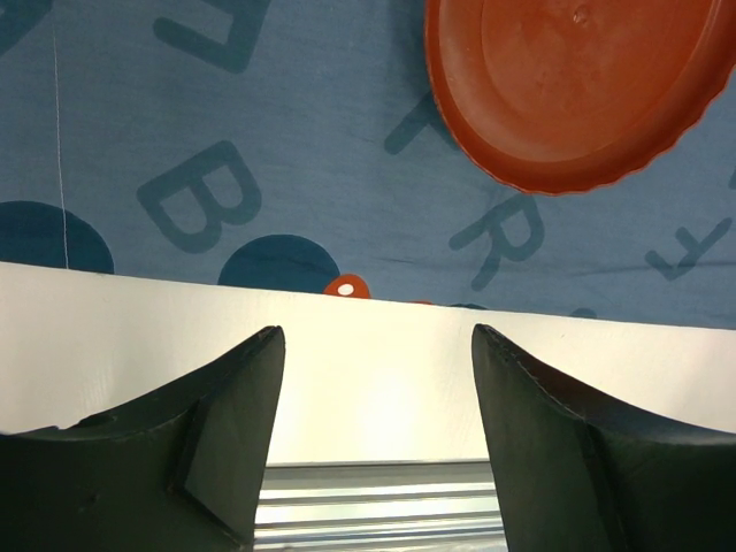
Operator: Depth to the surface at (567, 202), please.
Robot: approx. 27.2 centimeters
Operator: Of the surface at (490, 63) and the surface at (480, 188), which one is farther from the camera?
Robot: the surface at (480, 188)
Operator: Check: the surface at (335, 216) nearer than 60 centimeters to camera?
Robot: yes
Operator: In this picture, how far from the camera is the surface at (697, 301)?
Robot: approx. 33.0 centimeters
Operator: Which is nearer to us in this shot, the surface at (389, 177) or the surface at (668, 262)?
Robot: the surface at (389, 177)
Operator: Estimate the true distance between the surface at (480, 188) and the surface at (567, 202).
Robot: approx. 5.9 centimeters
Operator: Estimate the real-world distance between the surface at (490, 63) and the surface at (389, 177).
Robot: approx. 7.6 centimeters
